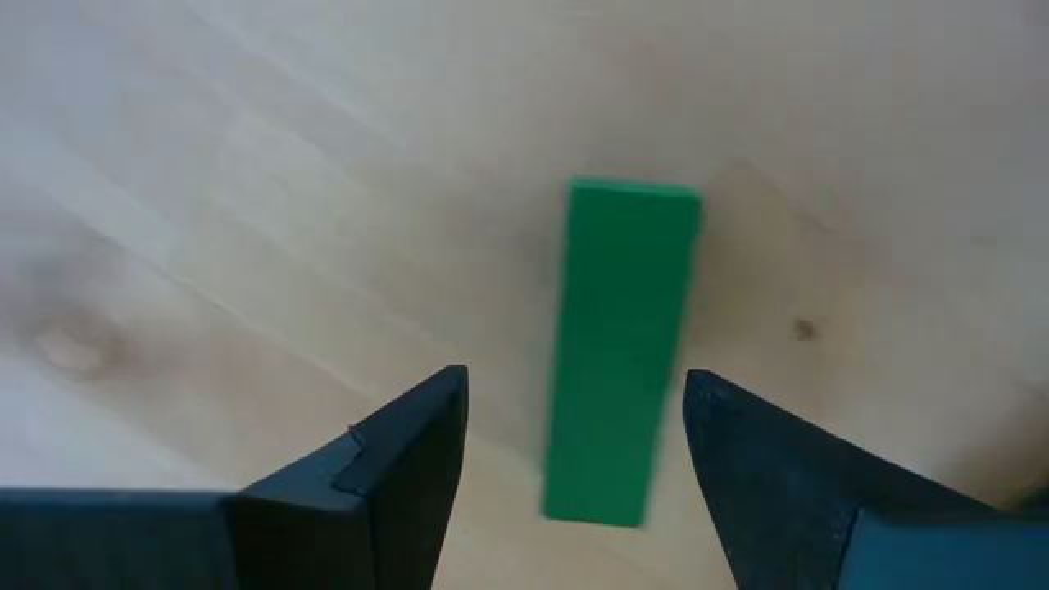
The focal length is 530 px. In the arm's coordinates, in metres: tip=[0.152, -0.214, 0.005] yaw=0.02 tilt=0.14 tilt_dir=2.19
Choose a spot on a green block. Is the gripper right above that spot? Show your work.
Green block: pixel (622, 351)
Spot straight below the gripper: (578, 360)
Offset right in the image: about 0.010 m
Offset up in the image: about 0.003 m
Image right, in the arm's axes = (cos(yaw), sin(yaw)) = (cos(0.02), sin(0.02)) = (1.000, 0.020)
Image up, in the arm's axes = (-sin(yaw), cos(yaw)) = (-0.020, 1.000)
Move = offset right * image right + offset up * image up = 0.010 * (1.000, 0.020) + 0.003 * (-0.020, 1.000) = (0.010, 0.003) m
New position = tip + move = (0.152, -0.214) + (0.010, 0.003) = (0.162, -0.211) m
Distance to move = sqrt(0.010^2 + 0.003^2) = 0.010 m
Lined up (within 0.02 m)? 0.010 < 0.02, so yes
